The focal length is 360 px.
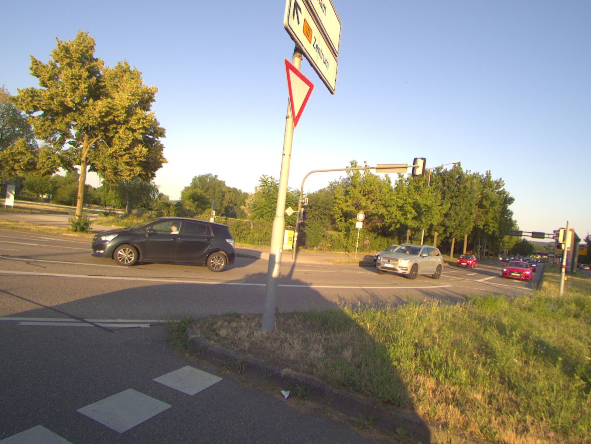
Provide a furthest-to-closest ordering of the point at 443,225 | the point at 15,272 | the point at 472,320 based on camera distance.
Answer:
the point at 443,225 → the point at 15,272 → the point at 472,320

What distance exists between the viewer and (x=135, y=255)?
35.4ft

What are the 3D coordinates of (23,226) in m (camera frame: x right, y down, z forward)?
(-15.08, 0.24, 20.01)

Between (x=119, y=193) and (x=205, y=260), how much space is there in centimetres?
4296

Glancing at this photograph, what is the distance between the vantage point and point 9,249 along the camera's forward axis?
1101 cm

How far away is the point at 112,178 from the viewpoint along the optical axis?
20177 mm

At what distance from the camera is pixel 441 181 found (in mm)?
40857

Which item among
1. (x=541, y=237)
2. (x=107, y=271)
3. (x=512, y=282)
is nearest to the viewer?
(x=107, y=271)

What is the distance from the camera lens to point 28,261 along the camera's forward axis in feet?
30.4

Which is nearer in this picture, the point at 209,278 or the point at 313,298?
the point at 313,298

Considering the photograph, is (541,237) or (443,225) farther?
(541,237)

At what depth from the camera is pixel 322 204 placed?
108ft

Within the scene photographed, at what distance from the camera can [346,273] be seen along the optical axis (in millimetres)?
17302

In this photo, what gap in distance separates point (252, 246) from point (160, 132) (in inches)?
384

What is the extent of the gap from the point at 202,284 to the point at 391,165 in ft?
44.8

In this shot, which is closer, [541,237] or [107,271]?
[107,271]

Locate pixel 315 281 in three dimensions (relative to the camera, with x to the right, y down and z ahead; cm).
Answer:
(71, 202, 1285)

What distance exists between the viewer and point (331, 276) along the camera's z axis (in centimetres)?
1519

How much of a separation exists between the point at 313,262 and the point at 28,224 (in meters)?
17.2

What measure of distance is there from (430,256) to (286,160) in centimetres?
1594

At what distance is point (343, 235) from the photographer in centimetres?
3511

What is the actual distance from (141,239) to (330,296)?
5803mm

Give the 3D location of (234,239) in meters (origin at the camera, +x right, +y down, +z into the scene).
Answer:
(-2.08, 0.58, 12.34)
